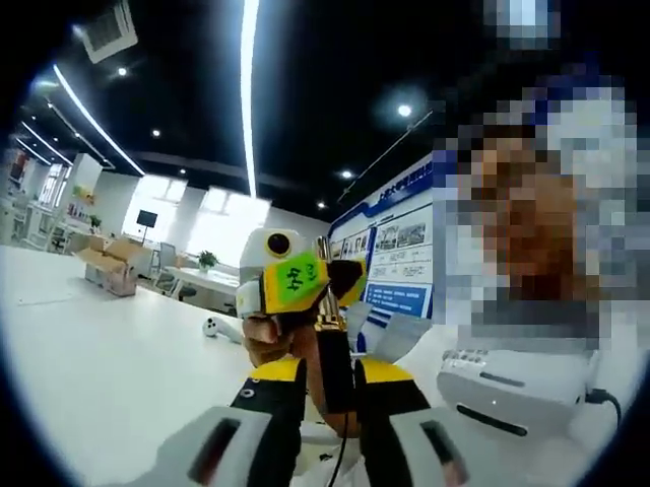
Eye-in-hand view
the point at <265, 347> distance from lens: 0.2 m
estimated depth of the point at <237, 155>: 3.4 m
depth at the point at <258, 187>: 4.4 m
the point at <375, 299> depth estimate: 2.4 m
